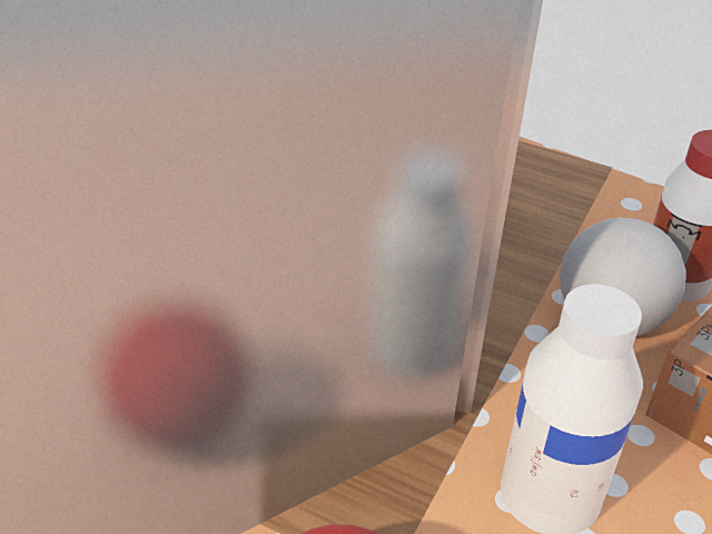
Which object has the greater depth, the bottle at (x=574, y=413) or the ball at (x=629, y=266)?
ball
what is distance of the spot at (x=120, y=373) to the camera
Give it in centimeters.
32.9
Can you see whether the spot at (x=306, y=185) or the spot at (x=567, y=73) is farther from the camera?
spot at (x=567, y=73)
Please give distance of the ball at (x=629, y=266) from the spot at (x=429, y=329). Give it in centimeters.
13.5
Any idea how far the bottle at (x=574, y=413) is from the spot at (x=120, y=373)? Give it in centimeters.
18.3
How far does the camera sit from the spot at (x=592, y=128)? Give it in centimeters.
205.8
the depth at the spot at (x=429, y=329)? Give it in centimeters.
42.4
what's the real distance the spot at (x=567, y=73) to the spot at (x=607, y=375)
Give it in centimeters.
196.3
